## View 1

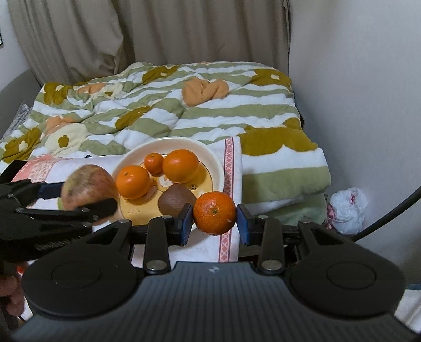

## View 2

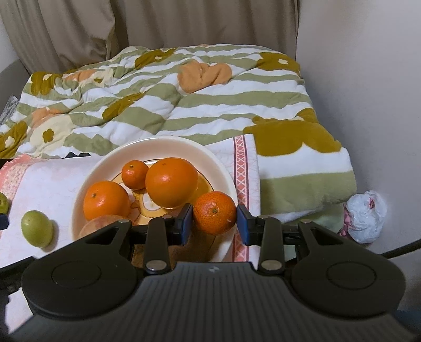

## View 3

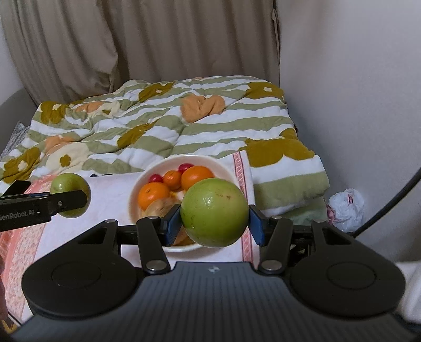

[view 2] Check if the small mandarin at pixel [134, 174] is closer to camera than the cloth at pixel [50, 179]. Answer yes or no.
Yes.
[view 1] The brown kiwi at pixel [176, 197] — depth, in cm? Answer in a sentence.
I'd estimate 26.2 centimetres.
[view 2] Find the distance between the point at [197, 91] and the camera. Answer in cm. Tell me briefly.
Around 70.7 centimetres.
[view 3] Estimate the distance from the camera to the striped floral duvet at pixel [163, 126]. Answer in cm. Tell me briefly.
79.4 centimetres.
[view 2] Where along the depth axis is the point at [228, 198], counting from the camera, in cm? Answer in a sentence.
That's 14.0 centimetres.
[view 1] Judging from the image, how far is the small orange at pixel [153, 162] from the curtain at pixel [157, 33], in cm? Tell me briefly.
approx 124.3 centimetres
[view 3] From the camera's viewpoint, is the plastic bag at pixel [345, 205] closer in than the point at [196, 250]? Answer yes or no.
No.
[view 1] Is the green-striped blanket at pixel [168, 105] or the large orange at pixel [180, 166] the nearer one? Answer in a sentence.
The large orange is nearer the lens.
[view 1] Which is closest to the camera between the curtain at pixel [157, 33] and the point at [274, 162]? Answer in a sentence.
The point at [274, 162] sits closer.
